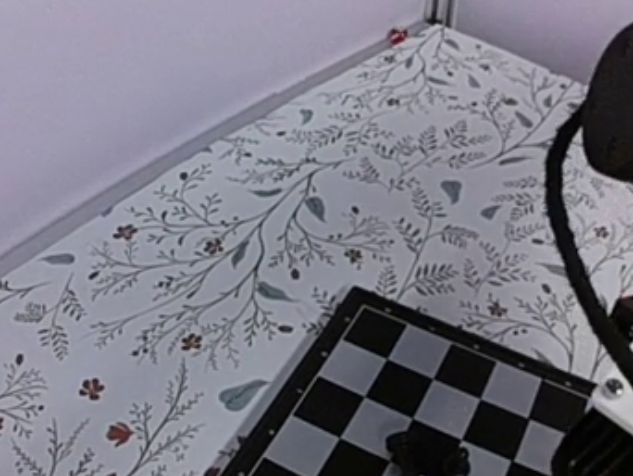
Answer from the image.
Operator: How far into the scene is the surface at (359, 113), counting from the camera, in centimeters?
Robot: Approximately 61.1 centimeters.
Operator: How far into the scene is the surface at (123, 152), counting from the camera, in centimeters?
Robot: Approximately 54.1 centimeters.
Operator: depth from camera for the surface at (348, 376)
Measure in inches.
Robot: Approximately 14.8 inches.
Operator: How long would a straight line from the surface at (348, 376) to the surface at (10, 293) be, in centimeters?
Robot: Approximately 26.4 centimeters.
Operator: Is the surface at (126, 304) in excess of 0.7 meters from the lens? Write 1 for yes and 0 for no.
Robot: 0
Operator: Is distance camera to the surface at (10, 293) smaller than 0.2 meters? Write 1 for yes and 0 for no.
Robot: 0
